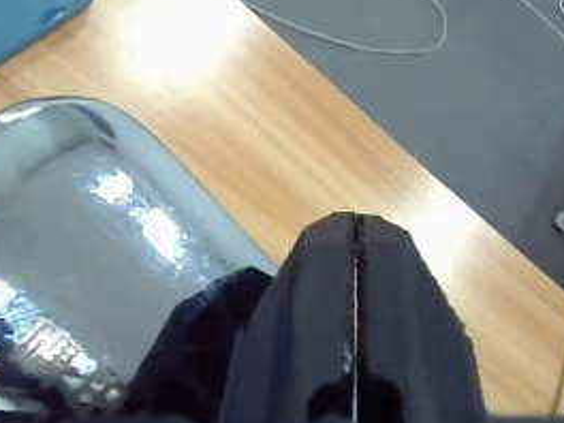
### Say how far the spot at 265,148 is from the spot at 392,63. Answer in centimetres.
The direct distance between the spot at 265,148 and the spot at 392,63 works out to 143.1 centimetres.

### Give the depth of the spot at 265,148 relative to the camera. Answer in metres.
The camera sees the spot at 265,148 at a depth of 0.451 metres.

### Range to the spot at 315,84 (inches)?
The camera sees the spot at 315,84 at a depth of 19.9 inches.

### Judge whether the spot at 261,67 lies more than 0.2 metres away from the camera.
yes

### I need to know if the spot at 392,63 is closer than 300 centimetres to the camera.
yes

